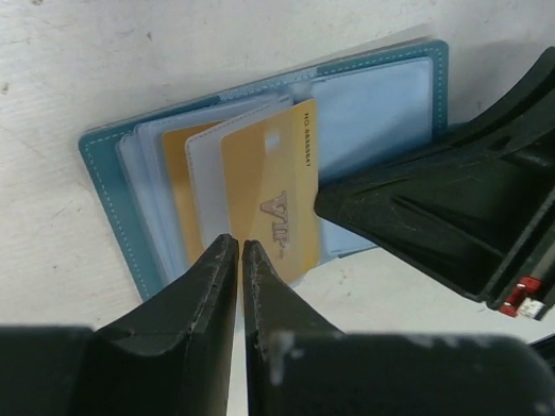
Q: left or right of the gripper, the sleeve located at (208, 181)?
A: Confirmed: left.
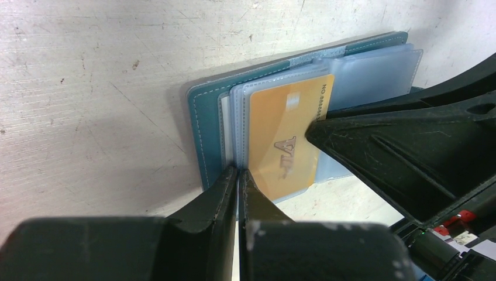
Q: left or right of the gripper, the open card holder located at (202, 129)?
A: Confirmed: left.
